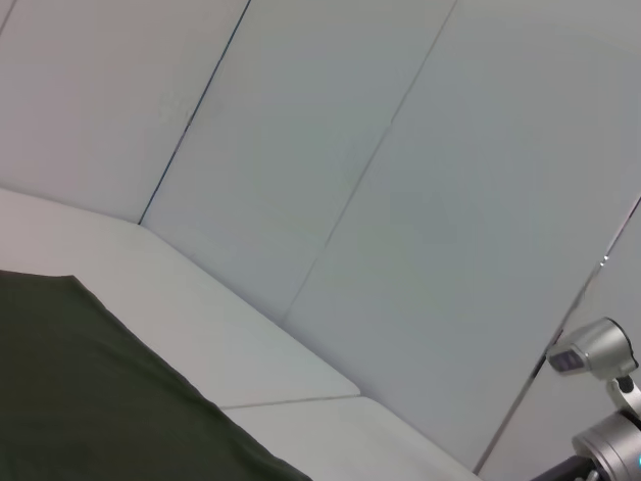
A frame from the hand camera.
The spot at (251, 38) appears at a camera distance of 45.1 in.
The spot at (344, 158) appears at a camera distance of 40.6 in.
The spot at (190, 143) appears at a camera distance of 46.2 in.
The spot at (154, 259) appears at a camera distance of 40.2 in.
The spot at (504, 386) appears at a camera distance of 34.1 in.
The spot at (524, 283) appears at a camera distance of 34.4 in.
